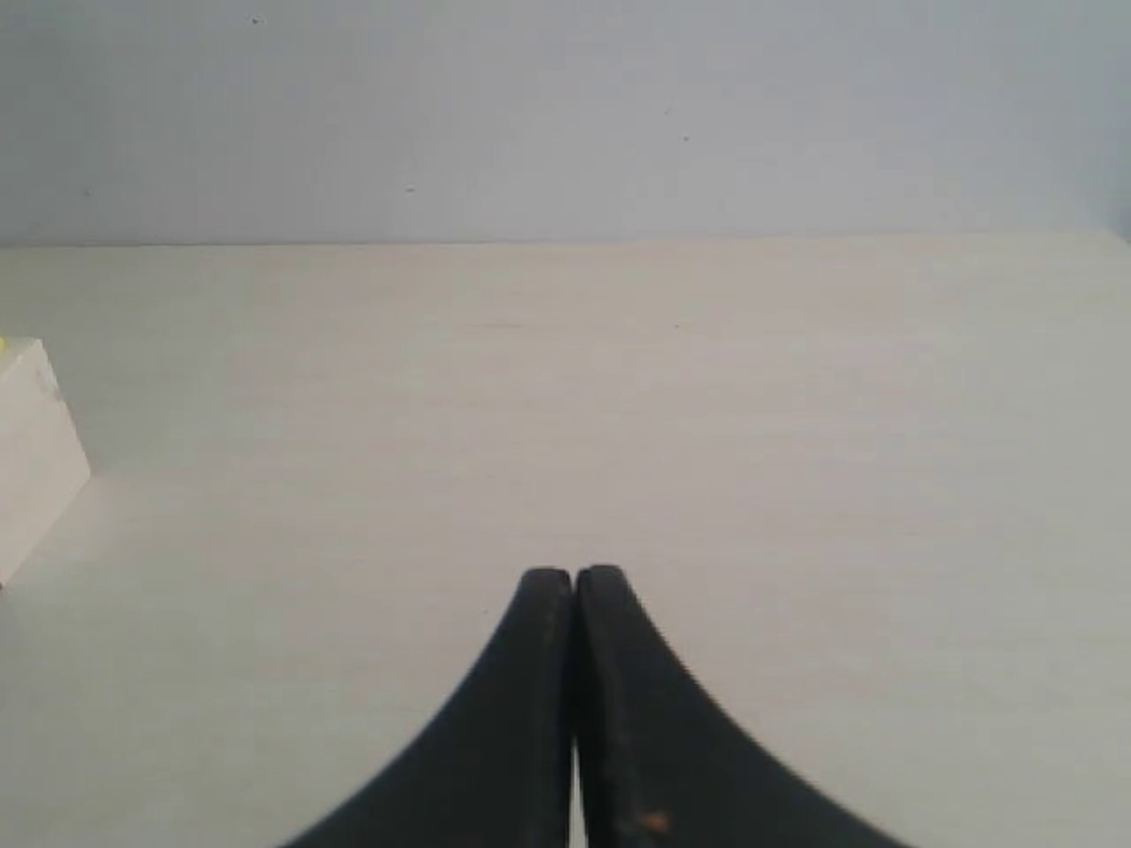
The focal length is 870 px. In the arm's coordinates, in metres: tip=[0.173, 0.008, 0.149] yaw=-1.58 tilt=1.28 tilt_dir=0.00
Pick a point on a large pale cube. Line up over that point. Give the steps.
Large pale cube: pixel (36, 451)
Going straight down, the gripper lands: below the image
Gap right in the image ≈ -0.242 m
Gap up in the image ≈ 0.230 m
Image right, in the arm's axes = (cos(yaw), sin(yaw)) = (cos(-1.58), sin(-1.58)) = (-0.009, -1.000)
Image up, in the arm's axes = (-sin(yaw), cos(yaw)) = (1.000, -0.009)
Move = gap right × image right + gap up × image up = -0.242 × (-0.009, -1.000) + 0.230 × (1.000, -0.009) = (0.232, 0.240) m
Target = tip + move = (0.173, 0.008) + (0.232, 0.240) = (0.405, 0.248) m
Distance to move = √(0.232² + 0.240²) = 0.334 m
Lined up already (within 0.02 m)? 0.334 ≥ 0.02, so no
